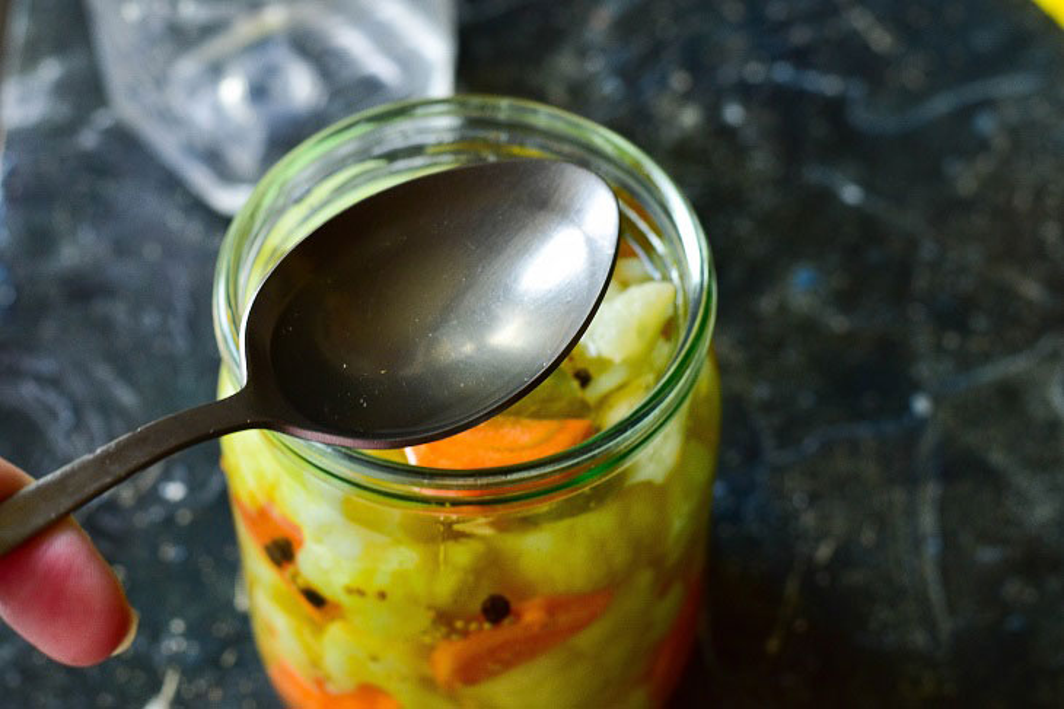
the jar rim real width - 3.1 inches
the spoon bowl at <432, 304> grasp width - 1.6 inches
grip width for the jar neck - 3.4 inches
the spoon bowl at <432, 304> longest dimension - 2.6 inches
